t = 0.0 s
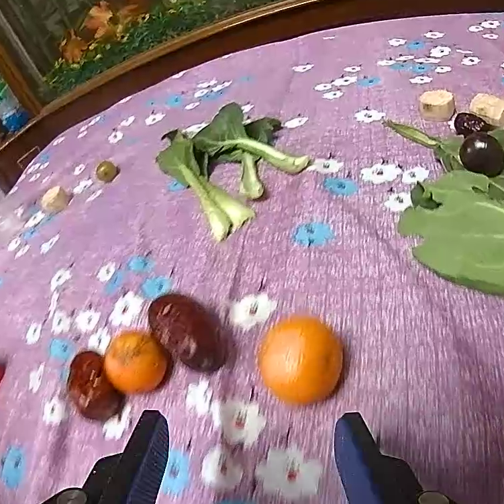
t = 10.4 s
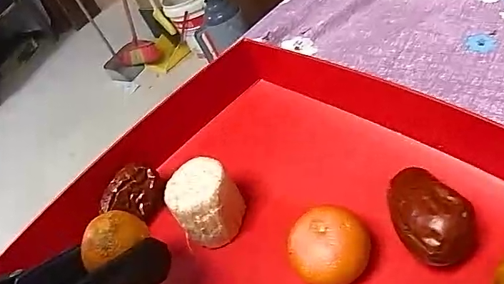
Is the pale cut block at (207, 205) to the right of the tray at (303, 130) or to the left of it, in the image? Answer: Left
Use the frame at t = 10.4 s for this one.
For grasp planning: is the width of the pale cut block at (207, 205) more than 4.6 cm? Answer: No
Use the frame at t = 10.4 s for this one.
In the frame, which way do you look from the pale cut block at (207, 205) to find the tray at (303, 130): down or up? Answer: Up
